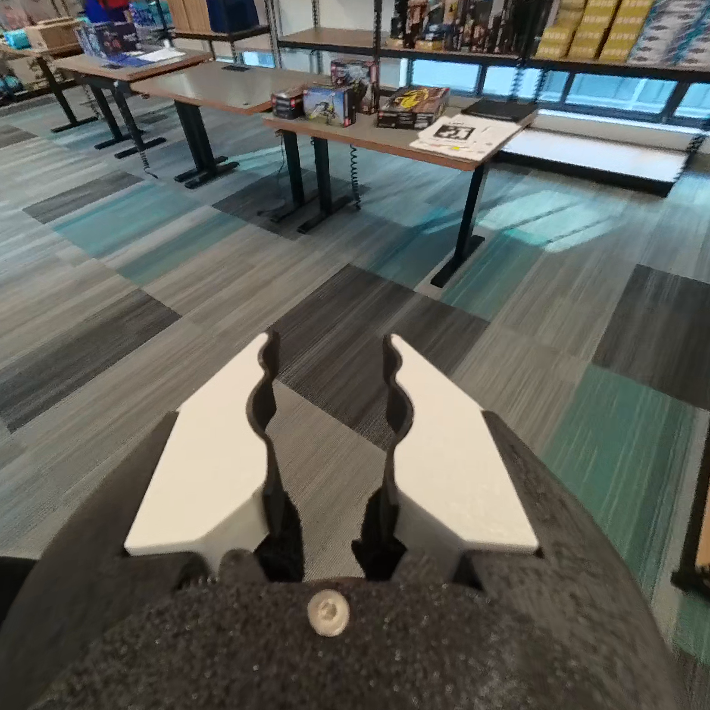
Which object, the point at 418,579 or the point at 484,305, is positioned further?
the point at 484,305

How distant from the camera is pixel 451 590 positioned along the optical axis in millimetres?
51

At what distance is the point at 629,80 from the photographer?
3.031 meters

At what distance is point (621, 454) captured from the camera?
53.83 inches

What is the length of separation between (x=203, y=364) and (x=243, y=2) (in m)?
4.519

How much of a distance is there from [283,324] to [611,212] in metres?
2.366

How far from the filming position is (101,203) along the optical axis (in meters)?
2.885

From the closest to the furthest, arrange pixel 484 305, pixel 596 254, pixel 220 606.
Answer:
1. pixel 220 606
2. pixel 484 305
3. pixel 596 254

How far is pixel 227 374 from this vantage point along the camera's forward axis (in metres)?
0.105

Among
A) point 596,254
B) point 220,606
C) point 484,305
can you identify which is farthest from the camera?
point 596,254

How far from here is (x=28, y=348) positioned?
178.4cm

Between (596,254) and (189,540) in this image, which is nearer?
(189,540)

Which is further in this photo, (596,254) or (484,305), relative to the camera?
(596,254)

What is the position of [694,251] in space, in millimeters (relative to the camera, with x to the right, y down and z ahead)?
(1993, -601, 2218)

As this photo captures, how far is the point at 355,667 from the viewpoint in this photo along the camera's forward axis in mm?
42

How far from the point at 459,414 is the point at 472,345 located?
1743mm

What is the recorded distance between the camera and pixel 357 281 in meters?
2.110

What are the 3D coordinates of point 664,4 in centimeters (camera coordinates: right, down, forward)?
(176.5, -200.1, 222.5)

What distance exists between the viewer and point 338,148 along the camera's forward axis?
3456 millimetres

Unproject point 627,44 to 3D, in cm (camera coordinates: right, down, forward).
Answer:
(169.2, -193.4, 240.2)

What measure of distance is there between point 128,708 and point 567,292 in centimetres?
231.7

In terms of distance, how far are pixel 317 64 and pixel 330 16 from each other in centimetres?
43.2

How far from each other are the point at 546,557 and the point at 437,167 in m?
3.512
